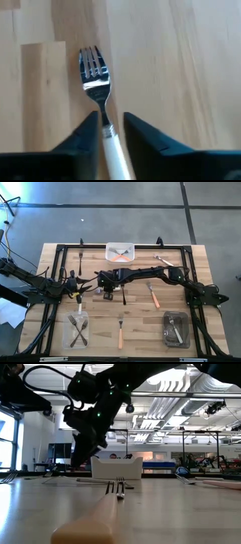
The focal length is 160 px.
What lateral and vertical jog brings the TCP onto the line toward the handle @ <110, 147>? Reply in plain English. You'd go 0.1 inches left and 1.3 inches down.
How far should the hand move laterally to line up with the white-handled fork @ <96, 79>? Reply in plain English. About 0.5 inches left.
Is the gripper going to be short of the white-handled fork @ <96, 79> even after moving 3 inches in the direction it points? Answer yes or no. No.
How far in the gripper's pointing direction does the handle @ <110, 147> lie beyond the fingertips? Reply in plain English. Estimated 0.4 inches.
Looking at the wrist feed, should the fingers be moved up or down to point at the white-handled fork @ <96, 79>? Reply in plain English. Head up to aim at the white-handled fork @ <96, 79>.
